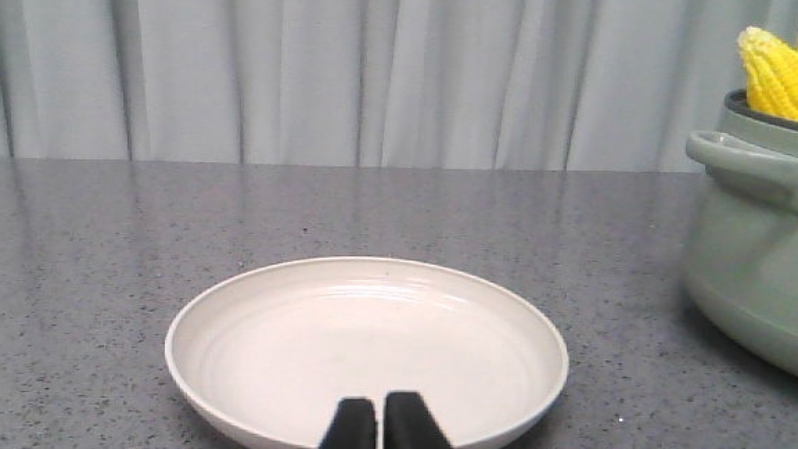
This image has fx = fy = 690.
Suppose the image is mirrored so that its left and right trade places. Is the corn then on the left or right side?
A: right
B: left

B

If this photo were flipped vertically, would the corn appear on the right or left side of the gripper?
A: right
B: left

A

